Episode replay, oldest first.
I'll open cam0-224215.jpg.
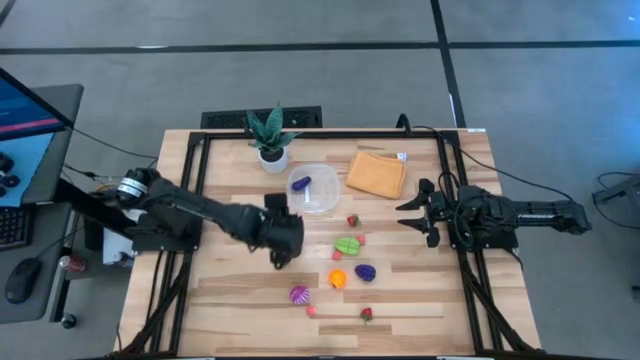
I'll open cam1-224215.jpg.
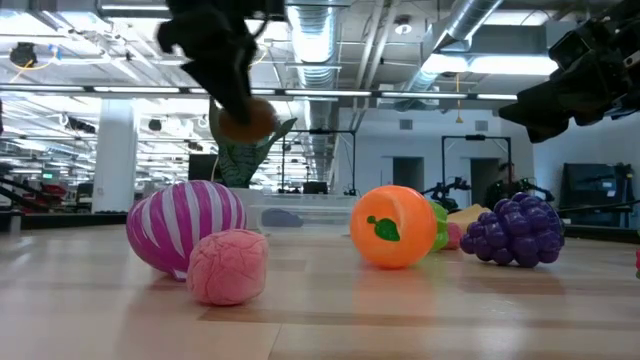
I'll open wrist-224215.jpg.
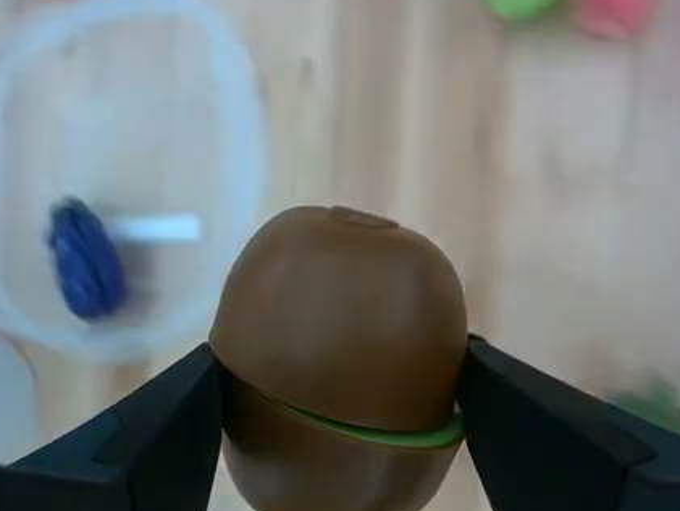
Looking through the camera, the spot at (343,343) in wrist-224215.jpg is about 88 mm away.
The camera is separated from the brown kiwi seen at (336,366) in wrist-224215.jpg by 88 mm.
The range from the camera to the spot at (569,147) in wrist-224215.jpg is 222 mm.
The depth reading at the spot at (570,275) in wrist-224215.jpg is 219 mm.
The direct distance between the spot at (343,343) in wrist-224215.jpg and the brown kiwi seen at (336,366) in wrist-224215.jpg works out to 4 mm.
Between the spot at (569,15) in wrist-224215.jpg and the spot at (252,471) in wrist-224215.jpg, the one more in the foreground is the spot at (252,471) in wrist-224215.jpg.
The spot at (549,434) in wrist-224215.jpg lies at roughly 74 mm from the camera.
